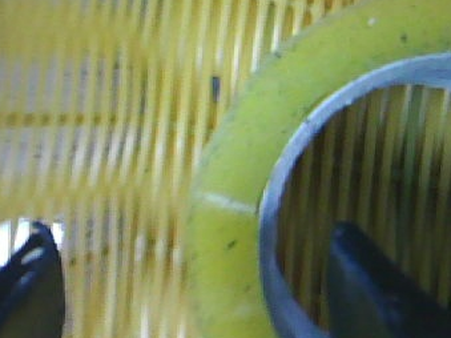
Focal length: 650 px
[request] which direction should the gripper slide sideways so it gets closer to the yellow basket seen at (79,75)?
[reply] left
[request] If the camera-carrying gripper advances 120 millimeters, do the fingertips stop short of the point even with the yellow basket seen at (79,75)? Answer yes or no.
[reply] No.
